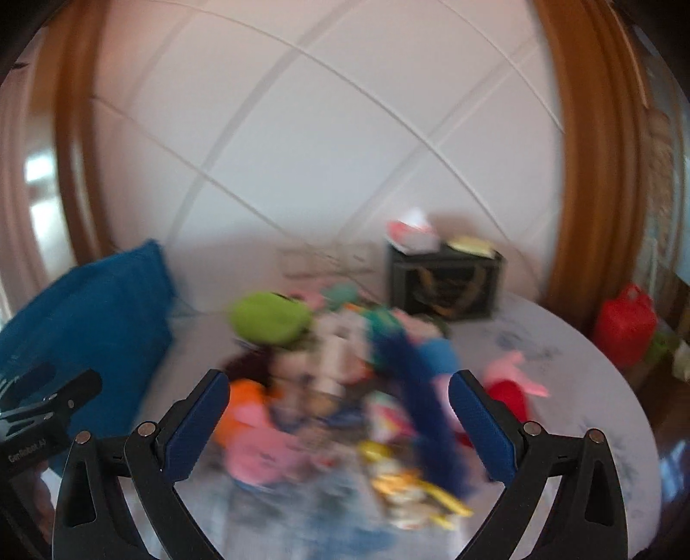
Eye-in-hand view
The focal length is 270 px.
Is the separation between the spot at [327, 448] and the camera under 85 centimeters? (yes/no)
Yes.
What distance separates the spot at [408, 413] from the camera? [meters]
0.34 meters.
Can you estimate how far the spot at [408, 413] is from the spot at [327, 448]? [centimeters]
13 centimeters.
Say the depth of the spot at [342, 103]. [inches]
20 inches.
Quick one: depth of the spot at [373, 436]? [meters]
0.33 meters.
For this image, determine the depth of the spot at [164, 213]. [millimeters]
617 millimeters.
